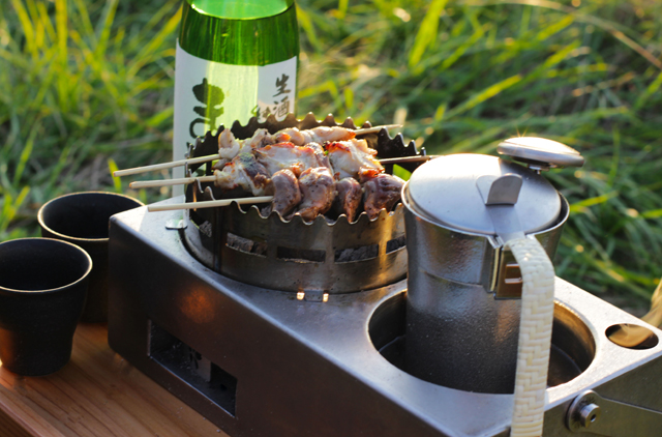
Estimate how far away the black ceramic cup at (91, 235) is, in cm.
87.8
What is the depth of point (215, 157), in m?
0.81
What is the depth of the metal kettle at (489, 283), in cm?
72.5
